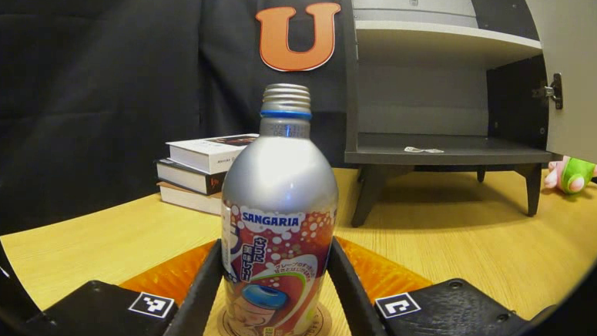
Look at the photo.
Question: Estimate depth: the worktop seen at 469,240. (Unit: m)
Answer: The camera is 0.285 meters from the worktop seen at 469,240.

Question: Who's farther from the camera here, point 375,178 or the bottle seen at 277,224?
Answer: It's point 375,178.

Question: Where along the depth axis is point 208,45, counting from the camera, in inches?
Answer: It's roughly 29.1 inches from the lens.

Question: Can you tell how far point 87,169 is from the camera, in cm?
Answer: Looks like 56.1 centimeters.

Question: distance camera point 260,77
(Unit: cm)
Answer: 74.3 centimeters from the camera.

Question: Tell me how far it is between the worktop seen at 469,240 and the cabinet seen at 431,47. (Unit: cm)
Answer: 34.0 centimeters or so.

